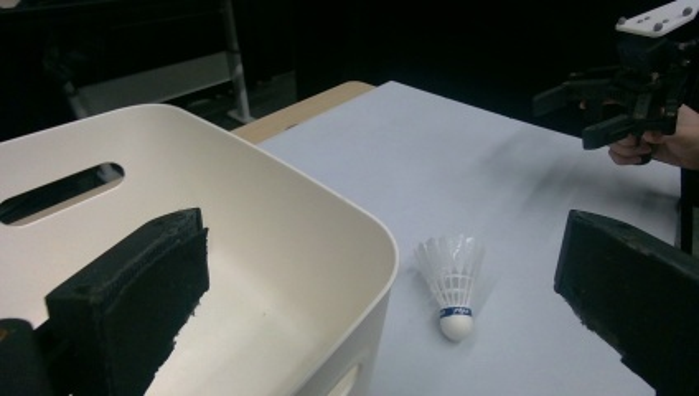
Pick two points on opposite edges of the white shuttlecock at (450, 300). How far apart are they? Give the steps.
Physical size ≈ 8.1 cm
Edges: (450, 236), (450, 337)
Size in pixels = 337 − 236 = 101 px
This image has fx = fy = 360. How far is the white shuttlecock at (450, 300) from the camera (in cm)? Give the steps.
Depth = focal length × physical size ÷ size in pixels = 360 × 8.1 ÷ 101 = 28.9 cm
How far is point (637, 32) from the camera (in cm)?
35.1
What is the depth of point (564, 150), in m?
0.532
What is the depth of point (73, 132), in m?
0.258
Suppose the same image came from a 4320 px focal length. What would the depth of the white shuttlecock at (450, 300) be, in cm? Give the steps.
Depth = focal length × physical size ÷ size in pixels = 4320 × 8.1 ÷ 101 = 346.5 cm
